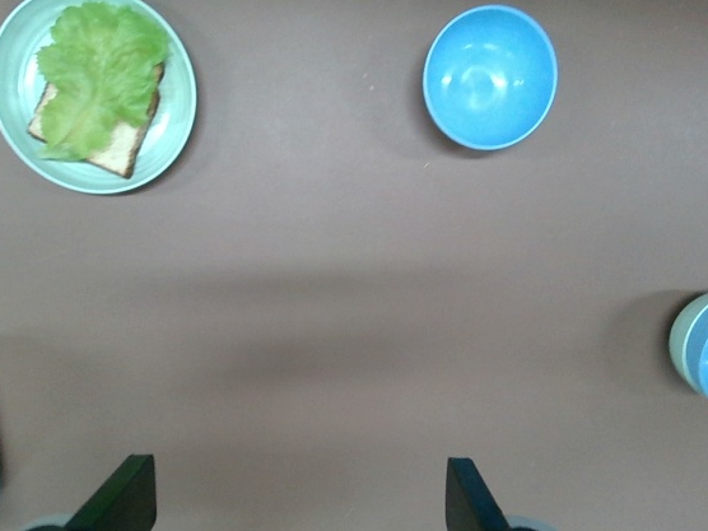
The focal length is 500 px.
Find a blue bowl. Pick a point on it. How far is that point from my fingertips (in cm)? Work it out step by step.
Where the fingertips would meet: pixel (302, 468), depth ≈ 16.4 cm
Blue bowl: pixel (489, 71), depth ≈ 51.9 cm
Ahead = object depth - fingertip depth = 51.9 - 16.4 = 35.5 cm
Right of the fingertips ≈ 17.5 cm
Down from the fingertips ≈ -28.4 cm
Distance = √(ahead² + right² + down²) = √(35.5² + 17.5² + (-28.4)²) = 48.7 cm
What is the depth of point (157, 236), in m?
0.535
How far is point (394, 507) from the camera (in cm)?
61.6
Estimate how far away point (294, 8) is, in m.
0.503
